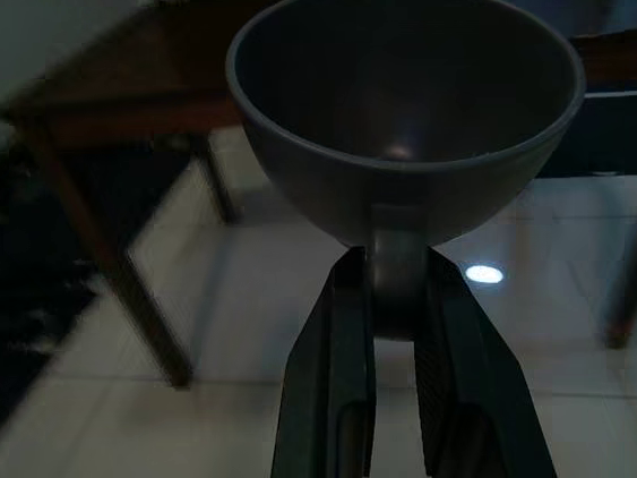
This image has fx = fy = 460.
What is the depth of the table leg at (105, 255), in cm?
69.0
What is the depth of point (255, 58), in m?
0.125
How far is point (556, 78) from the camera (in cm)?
11.7
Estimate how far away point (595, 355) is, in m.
0.838
